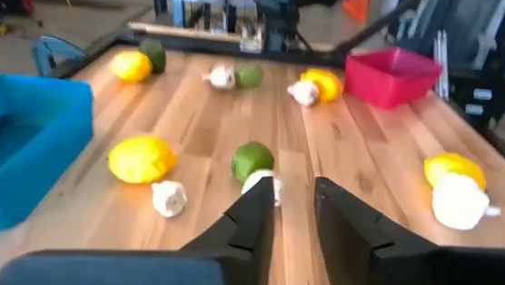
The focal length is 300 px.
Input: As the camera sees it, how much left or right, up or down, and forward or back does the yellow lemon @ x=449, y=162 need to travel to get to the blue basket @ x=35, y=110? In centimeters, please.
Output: left 52.7 centimetres; up 6.6 centimetres; forward 2.3 centimetres
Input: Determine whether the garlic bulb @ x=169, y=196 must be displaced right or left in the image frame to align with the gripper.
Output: right
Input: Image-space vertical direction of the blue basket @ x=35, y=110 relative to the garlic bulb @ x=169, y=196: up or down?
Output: up
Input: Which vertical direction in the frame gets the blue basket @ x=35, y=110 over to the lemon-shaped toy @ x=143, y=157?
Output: down
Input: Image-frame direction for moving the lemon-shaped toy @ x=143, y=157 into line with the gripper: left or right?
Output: right
